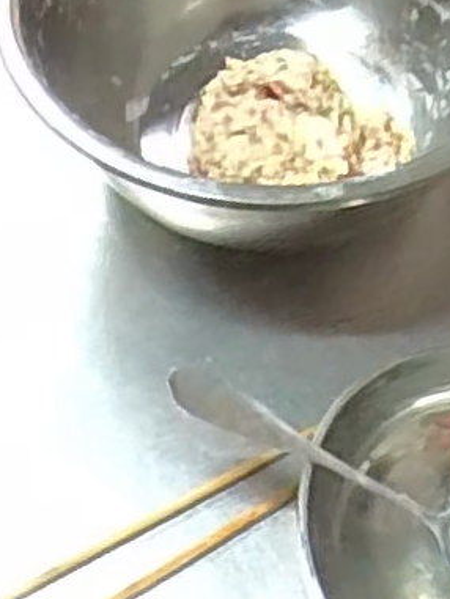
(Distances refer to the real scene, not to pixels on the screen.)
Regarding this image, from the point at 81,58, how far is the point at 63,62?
0.036 ft

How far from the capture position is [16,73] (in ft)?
1.449

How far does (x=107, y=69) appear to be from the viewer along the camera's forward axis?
1.876 feet

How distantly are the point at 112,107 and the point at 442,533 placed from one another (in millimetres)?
309

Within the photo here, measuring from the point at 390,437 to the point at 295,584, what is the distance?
0.080 m

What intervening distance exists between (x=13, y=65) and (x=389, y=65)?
24.9 centimetres

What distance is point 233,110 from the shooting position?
52.3 centimetres

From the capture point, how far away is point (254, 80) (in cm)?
53.0

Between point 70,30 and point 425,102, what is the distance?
0.697 feet

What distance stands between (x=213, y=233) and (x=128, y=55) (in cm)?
14.5

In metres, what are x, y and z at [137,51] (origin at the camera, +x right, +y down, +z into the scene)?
(-0.053, -0.150, 0.580)

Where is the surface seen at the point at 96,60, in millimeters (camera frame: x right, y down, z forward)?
(-76, -142, 567)

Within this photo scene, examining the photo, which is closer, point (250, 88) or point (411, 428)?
point (411, 428)

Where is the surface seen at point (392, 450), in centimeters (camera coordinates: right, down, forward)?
(7.4, 6.7, 43.7)

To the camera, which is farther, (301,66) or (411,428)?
(301,66)

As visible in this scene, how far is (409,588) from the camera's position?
0.427 meters

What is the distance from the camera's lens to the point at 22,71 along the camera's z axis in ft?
1.454

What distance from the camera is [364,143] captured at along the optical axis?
1.773 feet

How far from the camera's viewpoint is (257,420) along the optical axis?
1.291 ft

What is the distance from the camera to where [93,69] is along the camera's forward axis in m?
0.567
